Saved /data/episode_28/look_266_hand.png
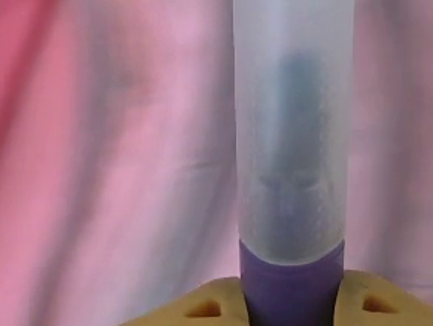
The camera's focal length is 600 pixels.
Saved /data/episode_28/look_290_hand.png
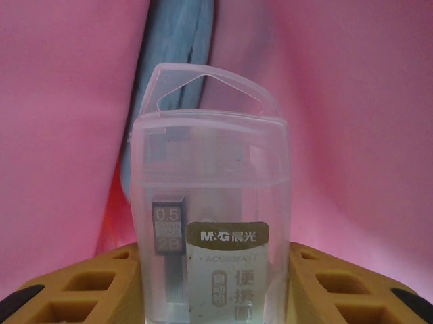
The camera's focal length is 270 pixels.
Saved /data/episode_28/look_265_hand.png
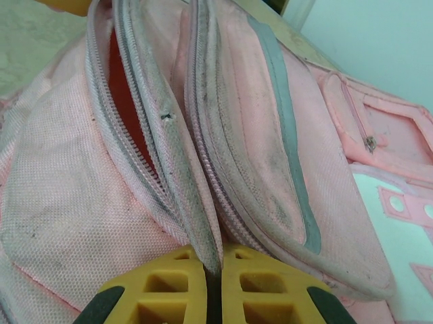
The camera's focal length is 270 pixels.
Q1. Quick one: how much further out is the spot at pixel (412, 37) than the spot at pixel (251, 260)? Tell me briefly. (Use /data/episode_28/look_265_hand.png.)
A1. Looks like 0.334 meters.

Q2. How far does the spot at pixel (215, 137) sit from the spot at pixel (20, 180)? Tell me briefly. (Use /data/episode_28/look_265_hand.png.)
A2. ~0.070 meters

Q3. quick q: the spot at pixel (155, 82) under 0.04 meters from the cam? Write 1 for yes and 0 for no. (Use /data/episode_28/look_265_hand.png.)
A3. 0

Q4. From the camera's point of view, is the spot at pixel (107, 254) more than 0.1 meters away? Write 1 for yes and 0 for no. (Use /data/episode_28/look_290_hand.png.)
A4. 0

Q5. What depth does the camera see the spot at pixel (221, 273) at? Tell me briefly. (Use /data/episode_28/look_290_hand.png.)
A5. 0.073 meters, roughly.

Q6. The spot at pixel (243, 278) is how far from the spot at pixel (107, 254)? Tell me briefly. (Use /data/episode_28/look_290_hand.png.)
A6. Estimated: 0.042 meters.

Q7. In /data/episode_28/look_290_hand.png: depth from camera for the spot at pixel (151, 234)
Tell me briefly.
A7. Roughly 0.077 meters.

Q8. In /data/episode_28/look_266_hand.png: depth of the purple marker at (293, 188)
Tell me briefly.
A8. Close to 0.077 meters.

